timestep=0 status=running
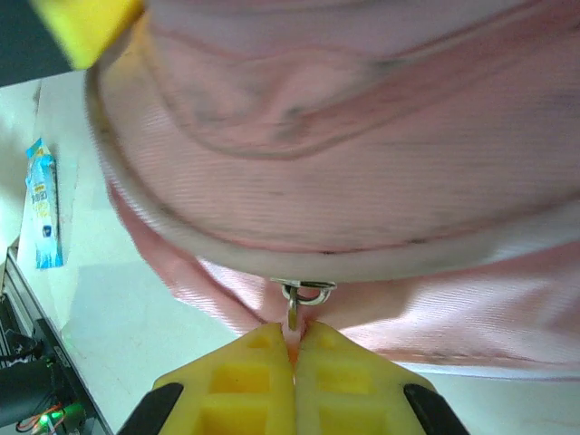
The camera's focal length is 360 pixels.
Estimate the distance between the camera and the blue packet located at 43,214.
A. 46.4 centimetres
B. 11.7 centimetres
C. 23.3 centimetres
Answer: A
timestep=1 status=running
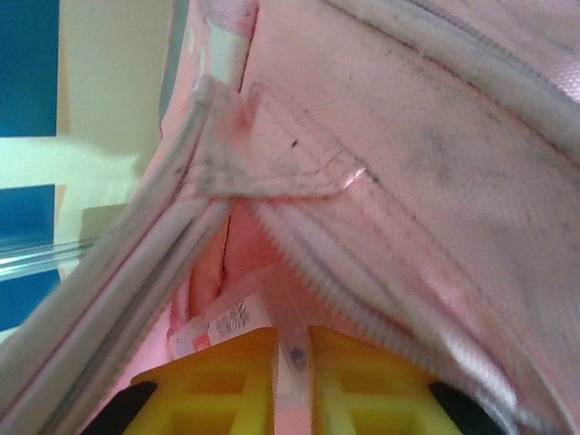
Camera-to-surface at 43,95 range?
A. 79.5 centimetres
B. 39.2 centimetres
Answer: B
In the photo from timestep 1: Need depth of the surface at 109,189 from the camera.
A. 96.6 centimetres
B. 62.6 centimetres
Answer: B
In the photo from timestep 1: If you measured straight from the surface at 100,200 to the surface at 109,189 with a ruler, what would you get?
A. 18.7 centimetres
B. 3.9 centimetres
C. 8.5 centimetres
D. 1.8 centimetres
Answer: B
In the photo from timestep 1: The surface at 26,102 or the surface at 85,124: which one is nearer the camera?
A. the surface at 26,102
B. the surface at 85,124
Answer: A
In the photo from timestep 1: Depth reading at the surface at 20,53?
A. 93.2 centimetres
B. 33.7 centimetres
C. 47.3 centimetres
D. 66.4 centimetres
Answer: B
